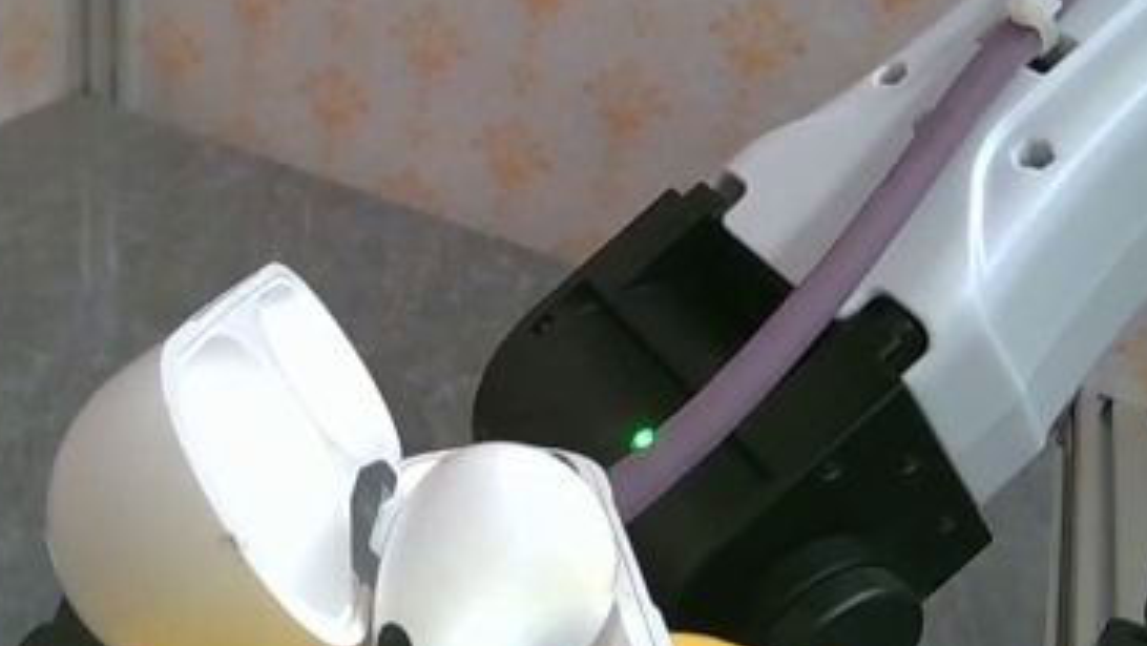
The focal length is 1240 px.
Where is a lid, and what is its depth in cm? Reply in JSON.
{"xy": [278, 414], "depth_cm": 8.0}
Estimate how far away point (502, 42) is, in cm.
81.9
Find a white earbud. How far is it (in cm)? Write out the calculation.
Position in the image: (496, 578)
Edges: (381, 563), (612, 596)
Apparent size = sqrt((612 - 381)**2 + (596 - 563)**2) = 233 px
Actual size ~ 1.4 cm
Distance = focal length * actual size / apparent size = 1240 * 1.4 / 233 = 7.5 cm
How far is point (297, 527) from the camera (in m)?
0.073
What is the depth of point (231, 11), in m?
0.898
